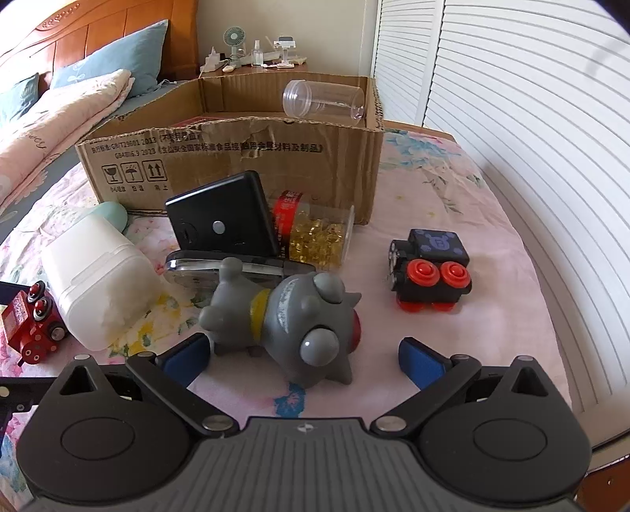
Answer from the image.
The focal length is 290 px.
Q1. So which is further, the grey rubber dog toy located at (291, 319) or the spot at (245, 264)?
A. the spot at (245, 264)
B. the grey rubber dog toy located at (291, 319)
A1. A. the spot at (245, 264)

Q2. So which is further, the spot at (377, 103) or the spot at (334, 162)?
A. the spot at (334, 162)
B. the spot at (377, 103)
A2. B. the spot at (377, 103)

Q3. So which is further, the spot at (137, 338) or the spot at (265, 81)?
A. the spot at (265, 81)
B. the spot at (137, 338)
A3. A. the spot at (265, 81)

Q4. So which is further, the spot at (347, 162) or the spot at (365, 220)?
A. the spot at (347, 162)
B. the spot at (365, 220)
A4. B. the spot at (365, 220)

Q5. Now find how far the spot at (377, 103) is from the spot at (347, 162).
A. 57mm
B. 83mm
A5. B. 83mm

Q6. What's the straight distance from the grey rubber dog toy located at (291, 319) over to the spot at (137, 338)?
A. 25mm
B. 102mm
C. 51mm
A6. B. 102mm

